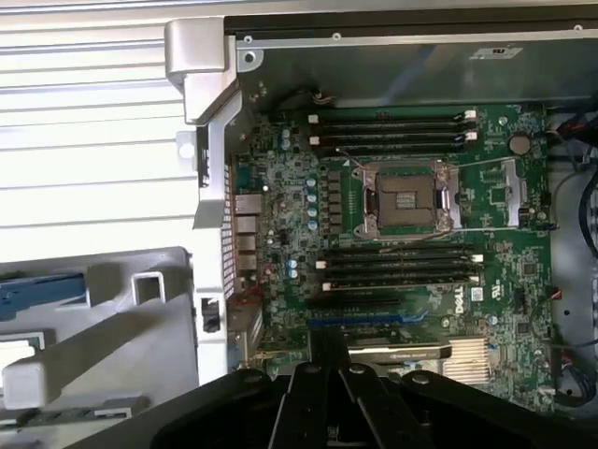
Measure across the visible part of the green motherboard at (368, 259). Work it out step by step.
Real span ≈ 28.9 cm
Opposite edges: (256, 261), (549, 257)
Apparent span = sqrt((549 - 256)^2 + (261 - 257)^2) = 293 px
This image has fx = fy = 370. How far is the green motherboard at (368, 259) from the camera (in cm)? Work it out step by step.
Depth = focal length * real span / apparent span = 370 * 28.9 / 293 = 36.5 cm
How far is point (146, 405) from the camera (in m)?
0.37
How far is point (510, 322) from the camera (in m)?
0.36
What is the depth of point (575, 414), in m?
0.36
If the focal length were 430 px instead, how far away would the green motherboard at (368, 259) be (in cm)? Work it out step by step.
Depth = focal length * real span / apparent span = 430 * 28.9 / 293 = 42.4 cm
